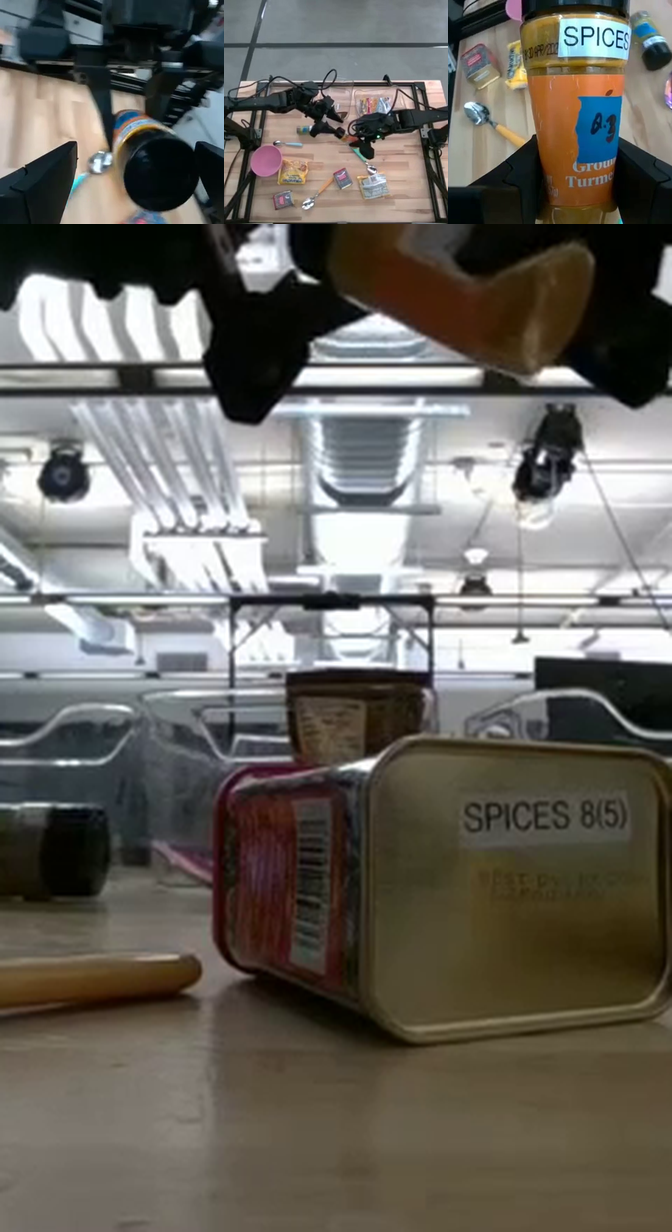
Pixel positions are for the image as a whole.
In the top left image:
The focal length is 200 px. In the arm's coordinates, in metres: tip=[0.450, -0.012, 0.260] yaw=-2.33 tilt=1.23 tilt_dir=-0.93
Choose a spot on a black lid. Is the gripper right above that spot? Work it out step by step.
Black lid: at (158, 171)
Where the gripper would land: (137, 148)
Offset right in the image ≈ 0.011 m
Offset up in the image ≈ -0.010 m
Image right, in the arm's axes = (cos(yaw), sin(yaw)) = (cos(-2.33), sin(-2.33)) = (-0.688, -0.725)
Image up, in the arm's axes = (-sin(yaw), cos(yaw)) = (0.725, -0.688)
Move = offset right × image right + offset up × image up = 0.011 × (-0.688, -0.725) + (-0.010) × (0.725, -0.688) = (-0.015, -0.001) m
Goal = tip + move = (0.450, -0.012) + (-0.015, -0.001) = (0.435, -0.013) m
Distance to move = √((-0.015)² + (-0.001)²) = 0.015 m
Lined up (within 0.02 m)? 0.015 < 0.02, so yes
